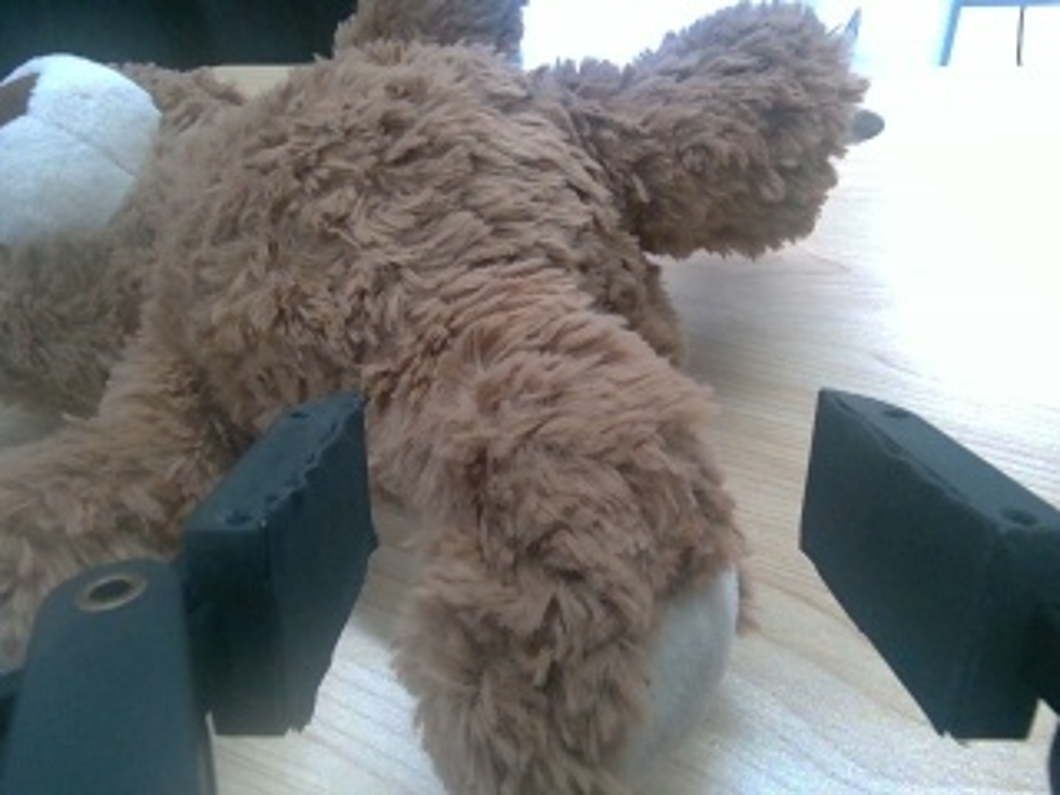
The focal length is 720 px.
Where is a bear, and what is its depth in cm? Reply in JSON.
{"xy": [455, 283], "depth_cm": 17.1}
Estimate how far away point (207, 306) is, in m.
0.19
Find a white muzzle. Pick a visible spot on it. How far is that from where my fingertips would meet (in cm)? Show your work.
Where the fingertips would meet: at (582, 438), depth ≈ 11.2 cm
White muzzle: at (57, 140), depth ≈ 22.1 cm
Forward = object depth − fingertip depth = 22.1 − 11.2 = 10.9 cm
Right of the fingertips ≈ -15.3 cm
Down from the fingertips ≈ -8.6 cm
Straight-line distance = √(forward² + right² + down²) = √(10.9² + (-15.3)² + (-8.6)²) = 20.7 cm
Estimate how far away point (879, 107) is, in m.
0.38
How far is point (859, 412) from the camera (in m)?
0.09
